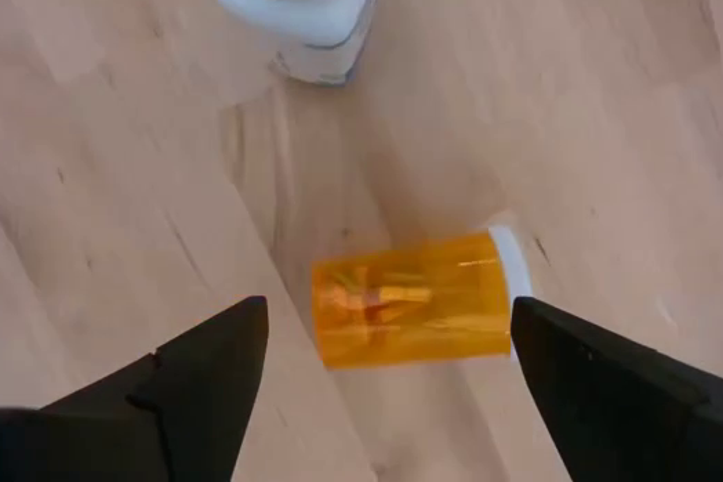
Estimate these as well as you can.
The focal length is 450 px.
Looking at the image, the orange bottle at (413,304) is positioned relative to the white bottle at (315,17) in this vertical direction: down.
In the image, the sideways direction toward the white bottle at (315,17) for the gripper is left.
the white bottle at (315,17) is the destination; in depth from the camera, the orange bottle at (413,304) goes closer
